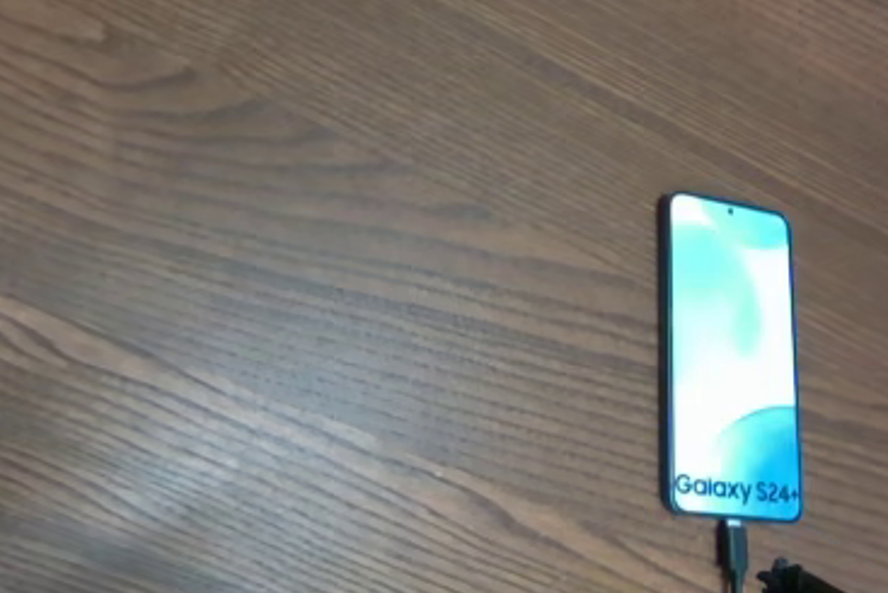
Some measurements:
How long would the phone be if I held it up to a ruler in mm? Leave out the unit.
Answer: 156
Estimate depth: the phone. (Unit: mm) Leave out the unit.
Answer: 385
